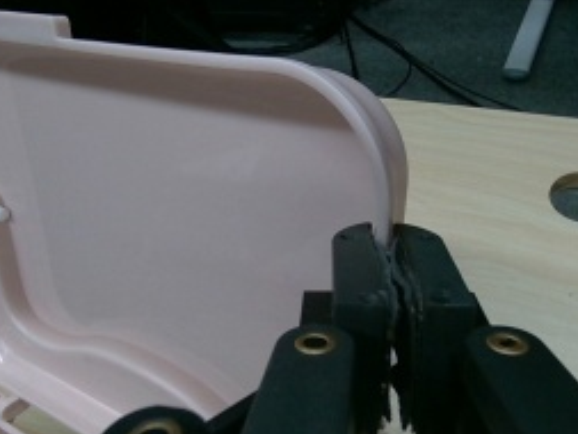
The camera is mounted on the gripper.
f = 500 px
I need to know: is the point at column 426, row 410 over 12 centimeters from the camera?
no
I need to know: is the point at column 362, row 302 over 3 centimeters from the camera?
yes
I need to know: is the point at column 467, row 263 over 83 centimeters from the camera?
no
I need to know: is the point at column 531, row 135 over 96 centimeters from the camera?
no
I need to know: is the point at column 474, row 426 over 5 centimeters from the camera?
yes
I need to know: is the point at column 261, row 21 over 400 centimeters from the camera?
no
